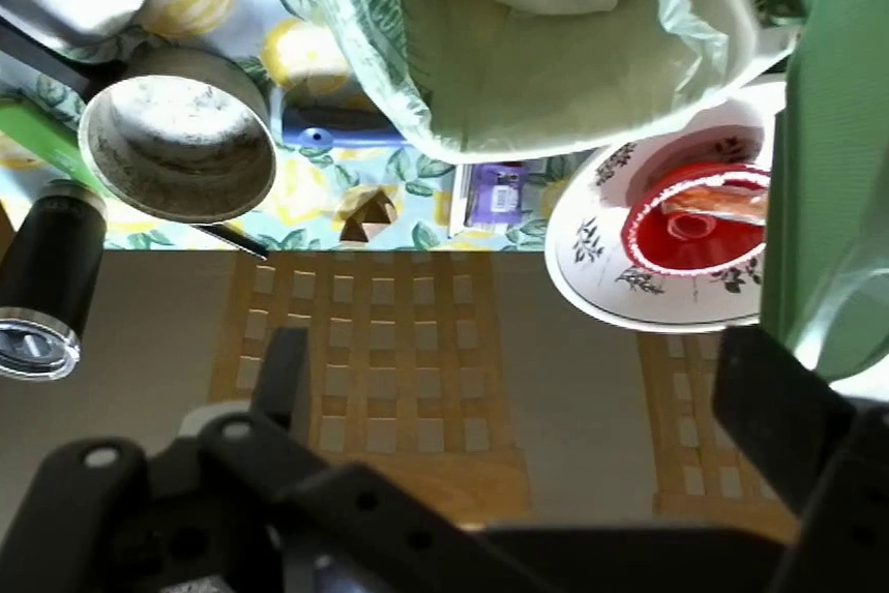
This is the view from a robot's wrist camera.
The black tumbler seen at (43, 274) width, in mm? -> 84
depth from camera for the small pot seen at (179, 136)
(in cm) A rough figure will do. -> 69
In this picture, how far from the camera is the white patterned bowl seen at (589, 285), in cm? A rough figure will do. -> 78
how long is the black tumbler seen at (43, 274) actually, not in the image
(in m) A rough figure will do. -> 0.18
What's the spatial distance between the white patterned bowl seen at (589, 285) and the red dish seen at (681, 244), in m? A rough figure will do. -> 0.10
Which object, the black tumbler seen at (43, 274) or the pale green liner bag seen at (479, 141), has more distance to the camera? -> black tumbler
